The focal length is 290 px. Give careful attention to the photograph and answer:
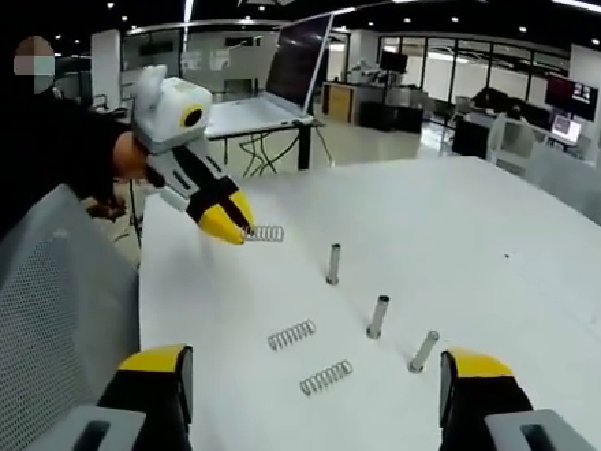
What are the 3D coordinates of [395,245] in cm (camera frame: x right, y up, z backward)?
(15.7, -3.3, -45.9)

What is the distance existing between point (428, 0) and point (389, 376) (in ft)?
18.762

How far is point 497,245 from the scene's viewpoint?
1.526 ft

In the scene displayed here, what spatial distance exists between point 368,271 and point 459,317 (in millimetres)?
146

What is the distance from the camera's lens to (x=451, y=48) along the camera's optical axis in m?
4.468

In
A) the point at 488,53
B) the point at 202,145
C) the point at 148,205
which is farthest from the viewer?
the point at 488,53

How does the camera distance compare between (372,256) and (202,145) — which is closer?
(202,145)

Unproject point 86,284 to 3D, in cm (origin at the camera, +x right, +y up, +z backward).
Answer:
(-25.0, -6.9, -26.4)

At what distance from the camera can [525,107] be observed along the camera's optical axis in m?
3.411

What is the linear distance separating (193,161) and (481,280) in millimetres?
432

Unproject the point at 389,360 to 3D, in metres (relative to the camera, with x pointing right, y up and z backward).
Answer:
(0.094, -0.143, -0.273)

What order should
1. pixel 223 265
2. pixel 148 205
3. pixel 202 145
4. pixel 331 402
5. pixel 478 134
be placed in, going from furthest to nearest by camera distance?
pixel 478 134, pixel 148 205, pixel 223 265, pixel 202 145, pixel 331 402

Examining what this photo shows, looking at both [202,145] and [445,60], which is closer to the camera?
[202,145]

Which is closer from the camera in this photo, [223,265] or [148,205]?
[223,265]

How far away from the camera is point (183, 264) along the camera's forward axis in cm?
39.8

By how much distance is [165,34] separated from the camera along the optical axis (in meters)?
4.558

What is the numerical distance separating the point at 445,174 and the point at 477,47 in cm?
560.6

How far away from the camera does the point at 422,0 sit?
3569 mm

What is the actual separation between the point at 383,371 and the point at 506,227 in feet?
1.579

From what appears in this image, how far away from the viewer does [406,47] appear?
16.552 ft

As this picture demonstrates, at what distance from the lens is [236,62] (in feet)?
16.089

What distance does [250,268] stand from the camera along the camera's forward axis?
400 mm

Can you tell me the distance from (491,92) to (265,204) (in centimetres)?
531.2
